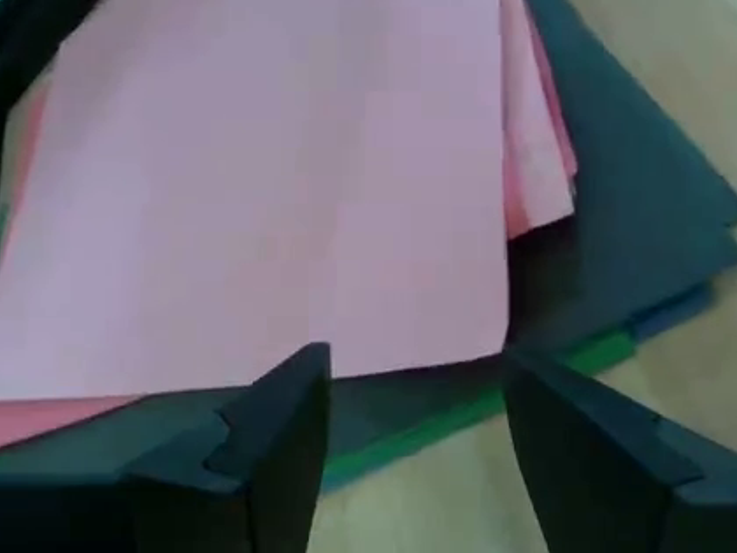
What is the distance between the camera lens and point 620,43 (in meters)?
0.125

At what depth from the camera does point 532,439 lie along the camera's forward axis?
91 millimetres

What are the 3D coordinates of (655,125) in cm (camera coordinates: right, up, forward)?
(5.9, 3.1, 11.6)

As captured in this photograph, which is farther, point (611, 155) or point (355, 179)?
point (355, 179)

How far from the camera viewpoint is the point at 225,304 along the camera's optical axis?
0.188 meters

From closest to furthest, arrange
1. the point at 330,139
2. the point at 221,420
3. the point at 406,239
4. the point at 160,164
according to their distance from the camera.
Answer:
the point at 221,420
the point at 406,239
the point at 330,139
the point at 160,164

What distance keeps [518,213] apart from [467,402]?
4.4 cm

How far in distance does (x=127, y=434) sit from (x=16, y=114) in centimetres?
29.8

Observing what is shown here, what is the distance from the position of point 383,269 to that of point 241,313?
0.057m

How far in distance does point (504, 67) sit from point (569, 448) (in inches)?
3.84

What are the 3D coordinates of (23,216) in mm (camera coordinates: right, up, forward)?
(-195, 34, 319)

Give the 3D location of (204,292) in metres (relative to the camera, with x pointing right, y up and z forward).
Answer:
(-0.057, -0.005, 0.197)

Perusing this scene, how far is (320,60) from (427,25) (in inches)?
1.69

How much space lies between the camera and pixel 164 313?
0.684 ft

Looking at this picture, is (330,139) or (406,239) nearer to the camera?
(406,239)

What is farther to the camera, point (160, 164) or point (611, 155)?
point (160, 164)

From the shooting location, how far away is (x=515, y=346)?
123mm

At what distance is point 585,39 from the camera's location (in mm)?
131

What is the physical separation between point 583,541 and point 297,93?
0.160 meters

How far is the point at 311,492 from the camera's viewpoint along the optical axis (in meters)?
0.085

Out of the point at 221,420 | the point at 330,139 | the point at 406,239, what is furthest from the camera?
the point at 330,139

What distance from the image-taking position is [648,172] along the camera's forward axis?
115mm

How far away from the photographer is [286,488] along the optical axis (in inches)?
2.68
